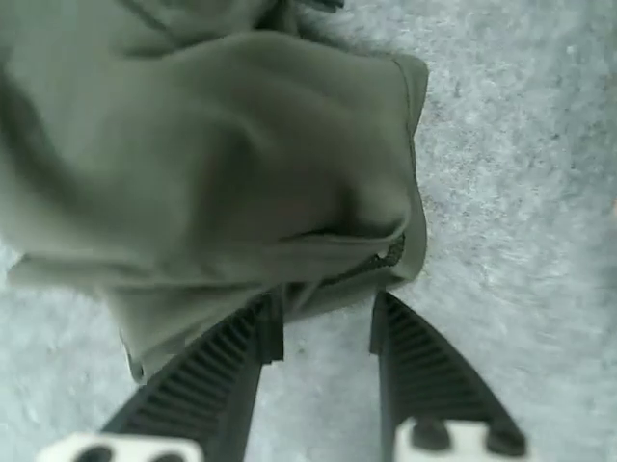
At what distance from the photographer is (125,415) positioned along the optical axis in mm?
83

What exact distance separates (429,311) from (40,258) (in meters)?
0.15

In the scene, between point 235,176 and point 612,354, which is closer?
point 235,176

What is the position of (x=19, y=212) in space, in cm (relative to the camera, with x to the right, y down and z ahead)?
(-8.6, -0.6, 13.1)

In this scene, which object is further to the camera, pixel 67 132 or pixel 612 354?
pixel 612 354

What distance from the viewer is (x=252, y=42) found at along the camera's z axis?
120 millimetres

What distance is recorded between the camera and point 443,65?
0.18 metres

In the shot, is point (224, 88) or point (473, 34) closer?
point (224, 88)

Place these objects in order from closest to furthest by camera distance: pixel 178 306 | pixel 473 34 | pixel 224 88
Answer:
pixel 224 88
pixel 178 306
pixel 473 34

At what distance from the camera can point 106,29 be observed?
5.13 inches

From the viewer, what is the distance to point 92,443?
2.86 inches

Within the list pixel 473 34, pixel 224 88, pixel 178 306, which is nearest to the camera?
pixel 224 88

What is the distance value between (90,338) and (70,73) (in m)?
0.13

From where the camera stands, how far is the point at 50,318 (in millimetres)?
216

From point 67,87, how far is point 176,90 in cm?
3.9

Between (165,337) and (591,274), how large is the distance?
169mm

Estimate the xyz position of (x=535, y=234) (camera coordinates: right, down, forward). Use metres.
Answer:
(0.094, 0.001, 0.180)

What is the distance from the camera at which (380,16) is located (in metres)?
0.18

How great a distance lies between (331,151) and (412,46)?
7.3 cm

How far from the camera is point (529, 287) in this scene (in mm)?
183

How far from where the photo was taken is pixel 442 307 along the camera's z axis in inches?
7.44

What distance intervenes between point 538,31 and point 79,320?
0.24 m

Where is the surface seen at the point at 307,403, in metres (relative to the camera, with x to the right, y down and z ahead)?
(0.000, 0.080, 0.204)
